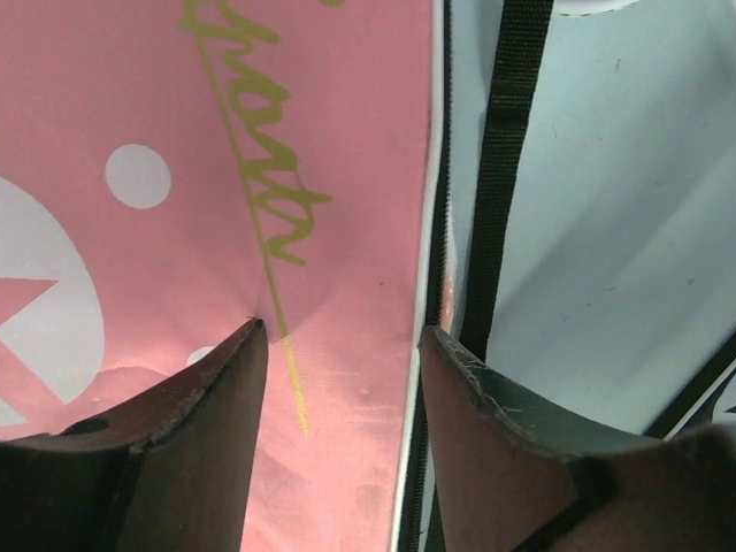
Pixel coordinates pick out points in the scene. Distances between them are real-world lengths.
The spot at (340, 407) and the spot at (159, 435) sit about 140 mm from each other.
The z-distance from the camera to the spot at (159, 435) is 70 mm.
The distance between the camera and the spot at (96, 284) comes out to 184 mm.
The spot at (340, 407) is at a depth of 205 mm.
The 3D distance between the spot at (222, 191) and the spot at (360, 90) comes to 59 mm.
